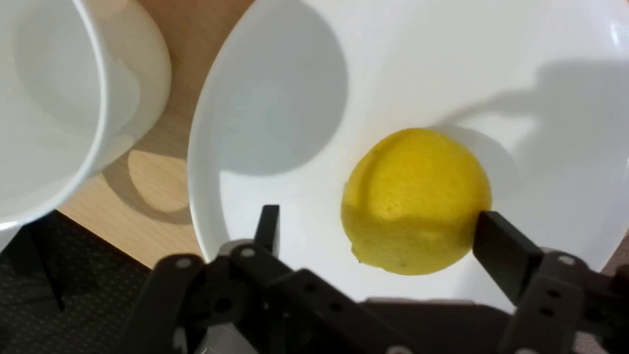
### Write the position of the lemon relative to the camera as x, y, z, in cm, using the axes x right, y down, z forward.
(4.5, 0.6, 15.6)

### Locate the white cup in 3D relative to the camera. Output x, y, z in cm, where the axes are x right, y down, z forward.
(-11.2, -5.7, 17.6)

